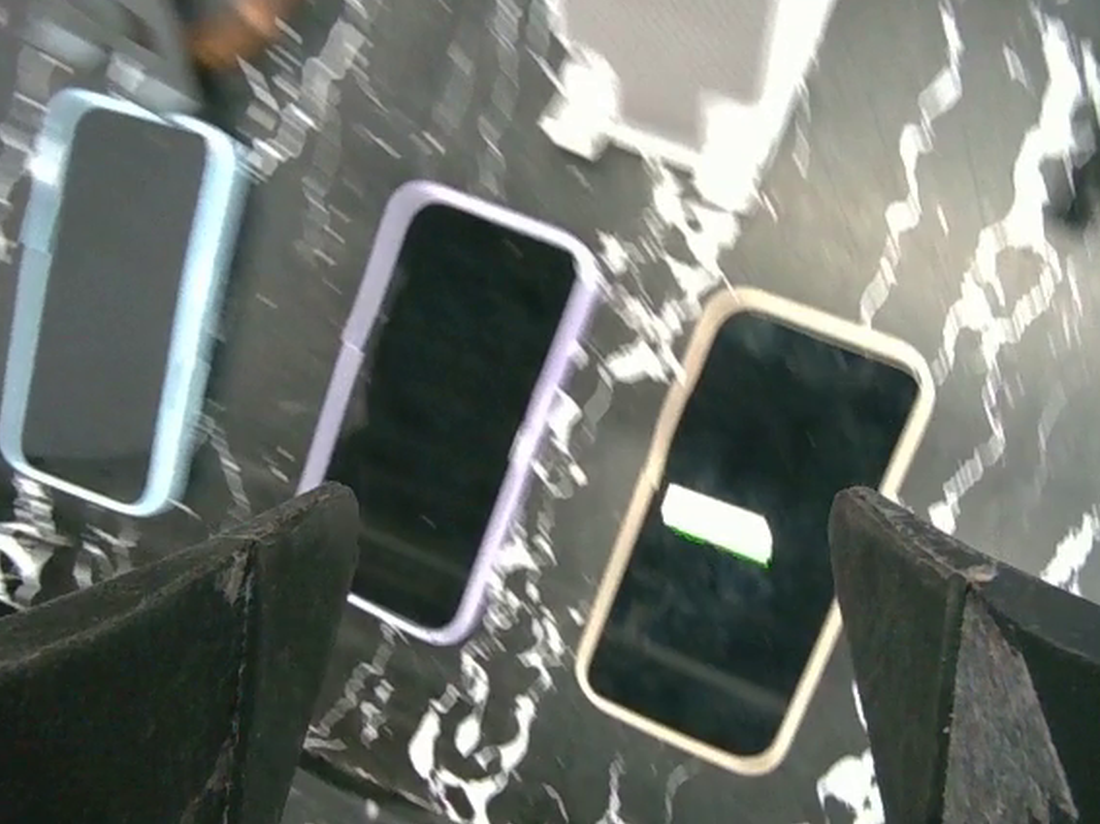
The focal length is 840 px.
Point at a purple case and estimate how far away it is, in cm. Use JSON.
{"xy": [418, 194], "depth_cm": 29.1}
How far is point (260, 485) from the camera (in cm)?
32.4
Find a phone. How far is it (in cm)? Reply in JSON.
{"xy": [476, 301], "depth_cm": 28.9}
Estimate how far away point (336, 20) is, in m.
0.300
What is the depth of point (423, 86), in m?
0.295
